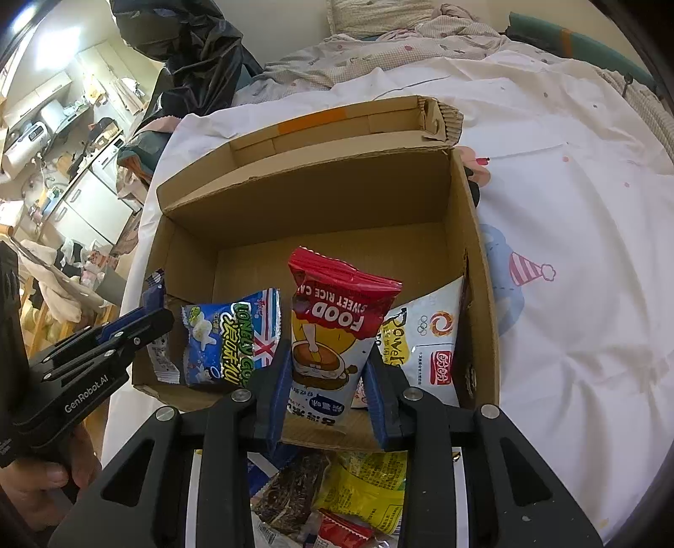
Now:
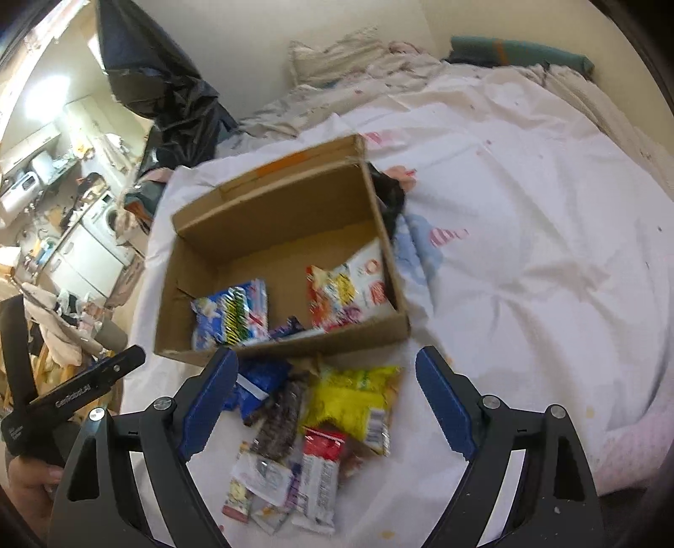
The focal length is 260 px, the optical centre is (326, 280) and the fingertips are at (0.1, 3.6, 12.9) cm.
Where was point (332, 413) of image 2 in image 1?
[359, 511]
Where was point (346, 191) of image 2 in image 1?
[416, 183]
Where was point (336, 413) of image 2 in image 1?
[364, 511]
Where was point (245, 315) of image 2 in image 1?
[251, 341]
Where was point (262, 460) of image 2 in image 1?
[268, 528]
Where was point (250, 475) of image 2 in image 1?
[256, 537]
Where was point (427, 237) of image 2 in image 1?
[506, 266]
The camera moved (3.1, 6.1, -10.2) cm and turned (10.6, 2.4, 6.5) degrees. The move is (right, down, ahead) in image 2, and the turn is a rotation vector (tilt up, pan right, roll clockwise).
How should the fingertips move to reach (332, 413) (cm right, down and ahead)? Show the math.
Match in image 1: (359, 511)
Lens distortion: too large to triangulate
Depth by eye ≈ 19.6 cm
Right of the camera ≈ 0.5 cm
Down from the camera ≈ 11.0 cm
From the fingertips = (right, down, depth) − fingertips = (0.5, 11.0, 19.6) − (0.1, 3.6, 12.9) = (0.4, 7.4, 6.7) cm
Between the fingers? no
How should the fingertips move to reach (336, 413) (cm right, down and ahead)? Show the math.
Match in image 1: (364, 511)
Lens distortion: too large to triangulate
Depth by eye ≈ 19.5 cm
Right of the camera ≈ 0.8 cm
Down from the camera ≈ 10.9 cm
From the fingertips = (right, down, depth) − fingertips = (0.8, 10.9, 19.5) − (0.1, 3.6, 12.9) = (0.7, 7.3, 6.6) cm
Between the fingers? no
